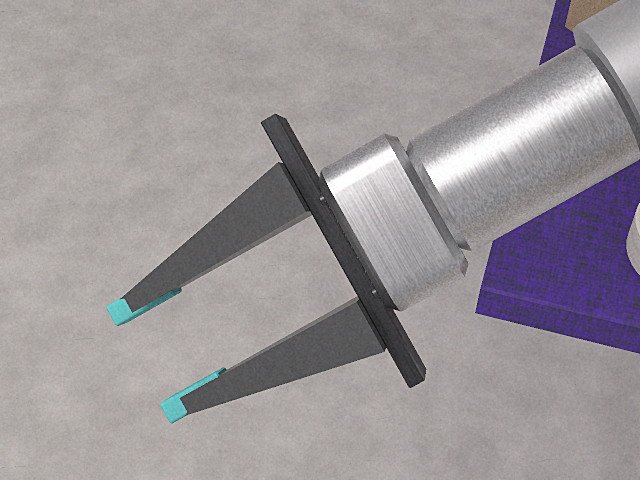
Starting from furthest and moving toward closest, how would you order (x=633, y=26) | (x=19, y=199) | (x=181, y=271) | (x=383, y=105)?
(x=383, y=105) > (x=19, y=199) > (x=181, y=271) > (x=633, y=26)

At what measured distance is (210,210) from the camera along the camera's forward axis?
5.743 ft

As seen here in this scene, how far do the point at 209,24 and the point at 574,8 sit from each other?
1153 mm

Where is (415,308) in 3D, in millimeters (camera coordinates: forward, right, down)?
(1638, 133, 96)

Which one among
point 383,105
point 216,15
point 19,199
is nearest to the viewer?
point 19,199

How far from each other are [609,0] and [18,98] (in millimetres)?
1196

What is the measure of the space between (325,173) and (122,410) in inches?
46.64

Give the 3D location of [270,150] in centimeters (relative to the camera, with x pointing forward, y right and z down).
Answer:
(184.3, -7.8, -14.1)

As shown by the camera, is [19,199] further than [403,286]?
Yes

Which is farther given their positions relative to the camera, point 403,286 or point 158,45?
point 158,45

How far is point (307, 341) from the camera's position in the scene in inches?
14.50

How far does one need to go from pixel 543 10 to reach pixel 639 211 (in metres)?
1.372

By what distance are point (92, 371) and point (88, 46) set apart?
2.249ft

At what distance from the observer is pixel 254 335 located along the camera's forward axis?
5.233 feet

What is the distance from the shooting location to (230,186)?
178.6 centimetres

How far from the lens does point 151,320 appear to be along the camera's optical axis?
1.606 meters

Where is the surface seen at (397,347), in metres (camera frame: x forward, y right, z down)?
(0.371, 0.025, 0.034)

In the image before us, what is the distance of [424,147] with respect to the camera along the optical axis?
0.365 metres

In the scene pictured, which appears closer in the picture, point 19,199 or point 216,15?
point 19,199

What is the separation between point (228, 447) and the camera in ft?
4.837

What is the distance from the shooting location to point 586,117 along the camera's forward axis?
0.353m

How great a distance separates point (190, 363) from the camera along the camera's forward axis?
5.117 feet

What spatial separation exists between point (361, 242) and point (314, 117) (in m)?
1.542
